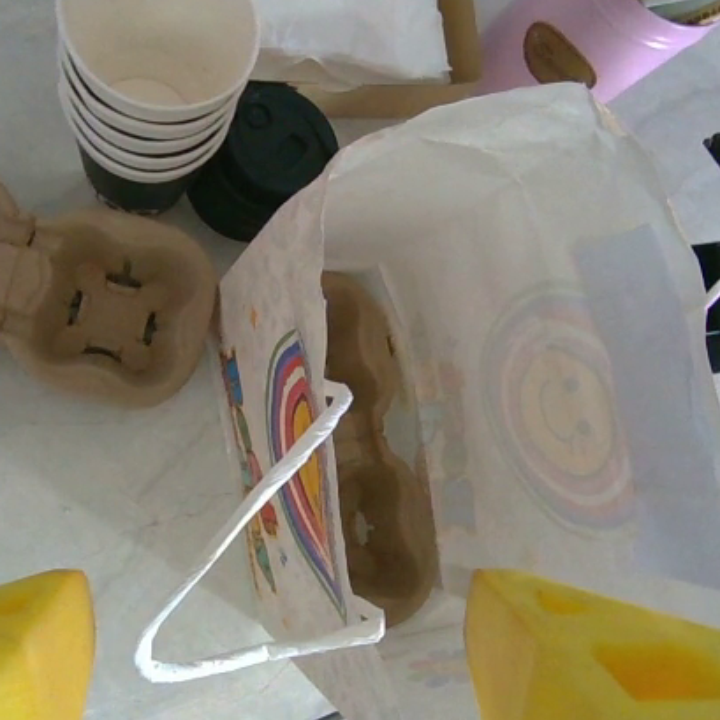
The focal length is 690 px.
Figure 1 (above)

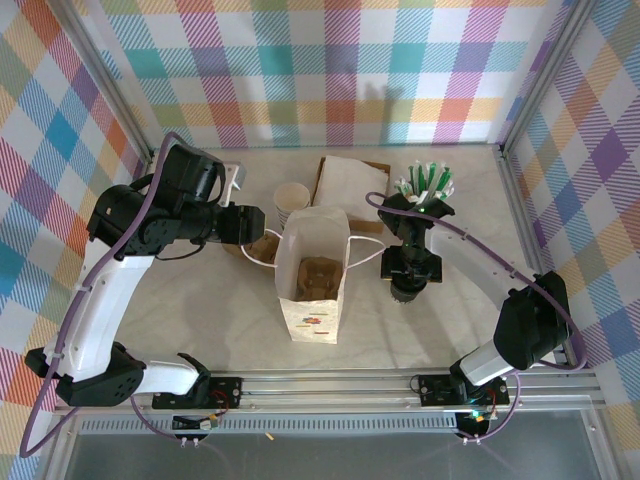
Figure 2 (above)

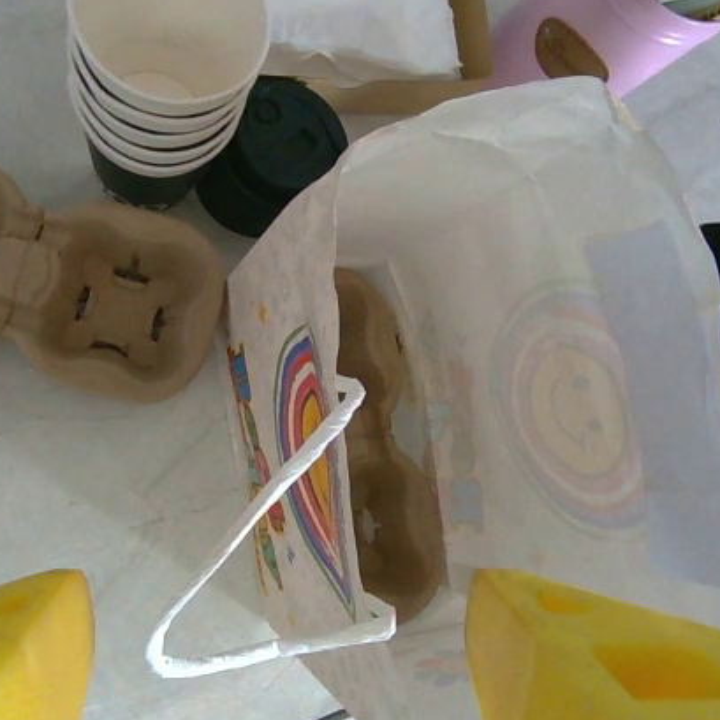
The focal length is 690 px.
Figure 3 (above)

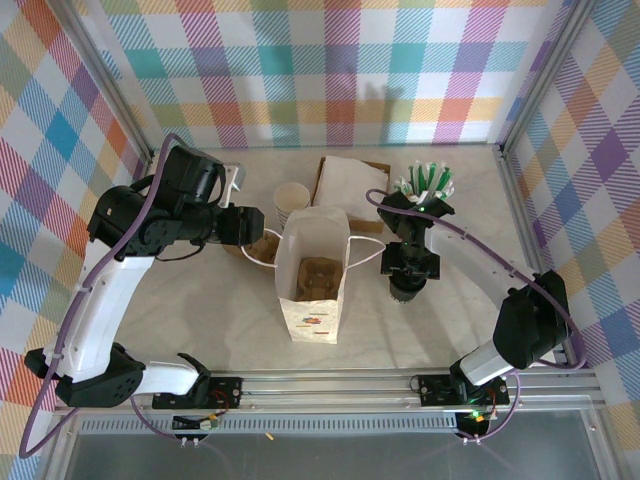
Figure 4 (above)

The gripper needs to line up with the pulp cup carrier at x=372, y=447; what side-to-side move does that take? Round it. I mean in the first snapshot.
Right: 6cm.
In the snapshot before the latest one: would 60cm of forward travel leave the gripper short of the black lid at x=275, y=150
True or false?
False.
